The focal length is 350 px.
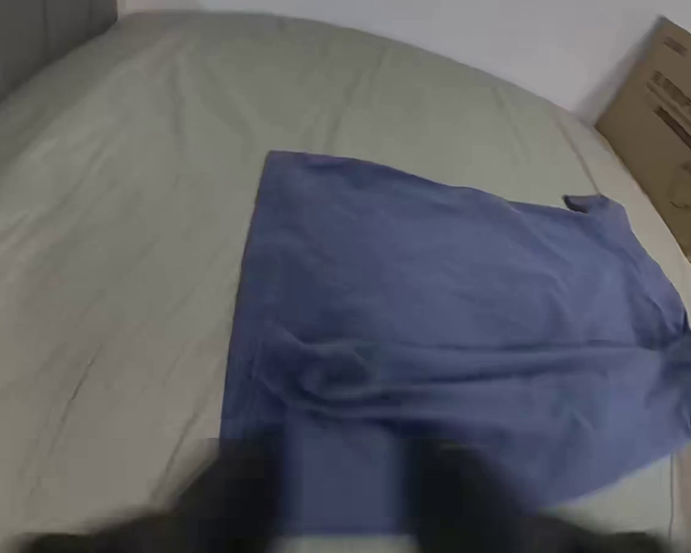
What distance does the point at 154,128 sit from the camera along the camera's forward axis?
1.130ft

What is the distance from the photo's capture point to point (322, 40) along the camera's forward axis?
2.095ft

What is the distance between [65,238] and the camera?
0.779ft

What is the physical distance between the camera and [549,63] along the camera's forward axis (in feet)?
2.598

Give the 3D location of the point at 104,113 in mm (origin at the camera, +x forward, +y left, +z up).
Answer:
(346, 310, 213)

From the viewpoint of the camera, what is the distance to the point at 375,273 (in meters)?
0.292

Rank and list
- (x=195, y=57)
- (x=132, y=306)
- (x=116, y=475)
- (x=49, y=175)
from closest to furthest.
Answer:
(x=116, y=475), (x=132, y=306), (x=49, y=175), (x=195, y=57)

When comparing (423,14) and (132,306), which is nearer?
(132,306)

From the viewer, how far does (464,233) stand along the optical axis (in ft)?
1.164

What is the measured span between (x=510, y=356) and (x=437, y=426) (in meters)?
0.102

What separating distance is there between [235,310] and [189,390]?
0.067 meters

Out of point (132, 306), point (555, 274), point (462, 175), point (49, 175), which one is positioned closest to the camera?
point (132, 306)

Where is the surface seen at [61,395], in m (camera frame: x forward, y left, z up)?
(0.172, 0.190, -0.079)

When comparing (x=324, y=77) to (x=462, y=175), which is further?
(x=324, y=77)

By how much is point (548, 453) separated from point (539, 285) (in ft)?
0.588

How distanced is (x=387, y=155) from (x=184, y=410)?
0.348m

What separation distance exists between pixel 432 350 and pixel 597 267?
0.319 meters

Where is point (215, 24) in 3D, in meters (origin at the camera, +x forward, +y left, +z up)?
(0.615, 0.291, 0.571)

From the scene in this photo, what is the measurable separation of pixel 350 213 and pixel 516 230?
0.209 metres

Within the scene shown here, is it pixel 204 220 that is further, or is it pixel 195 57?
pixel 195 57

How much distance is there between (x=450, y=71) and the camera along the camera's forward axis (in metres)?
0.711

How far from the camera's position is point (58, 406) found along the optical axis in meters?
0.167

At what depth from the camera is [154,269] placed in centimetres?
24.5
